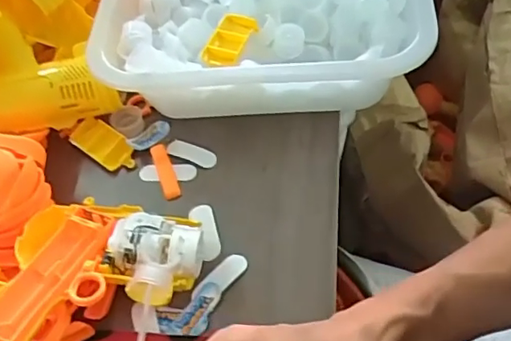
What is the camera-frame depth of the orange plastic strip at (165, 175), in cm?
48.7
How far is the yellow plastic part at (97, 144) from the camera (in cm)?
50.4
